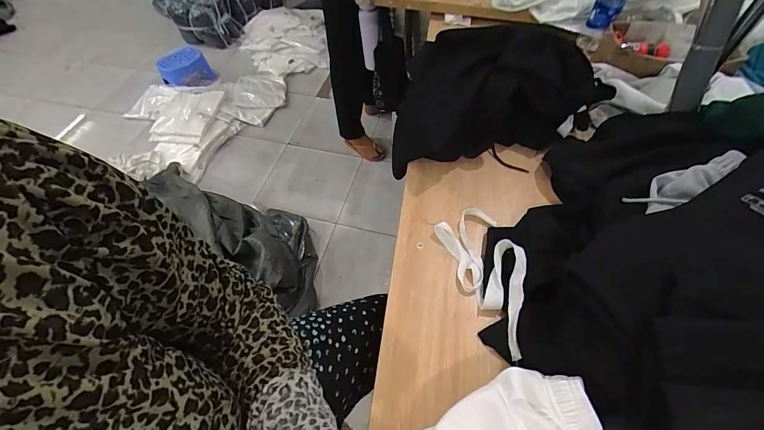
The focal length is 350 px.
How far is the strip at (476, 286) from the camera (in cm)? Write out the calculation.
Endpoints: (434, 229), (521, 357)
Physical size: about 22.9 cm
Apparent size = sqrt((521 - 434)^2 + (357 - 229)^2) = 155 px
Distance = focal length * physical size / apparent size = 350 * 22.9 / 155 = 51.7 cm
